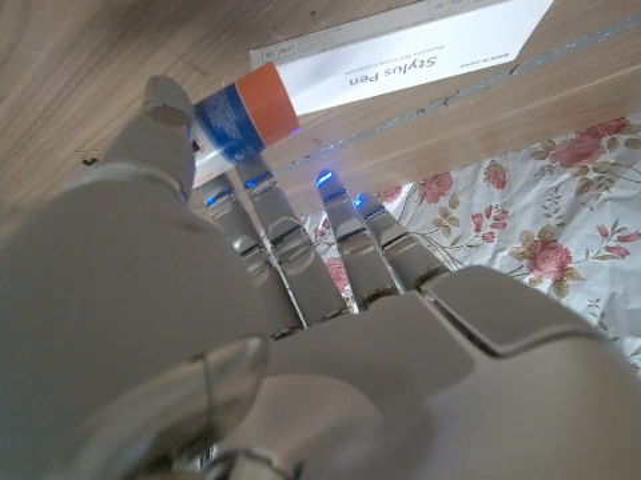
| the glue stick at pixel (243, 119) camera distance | 12cm |
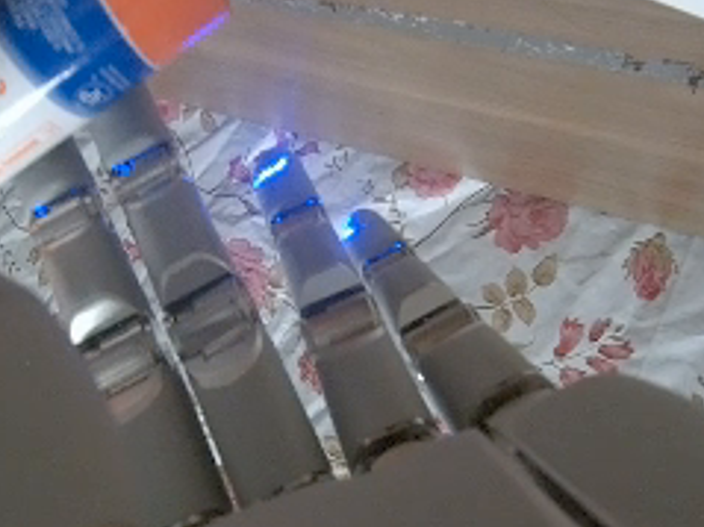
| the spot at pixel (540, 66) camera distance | 33cm |
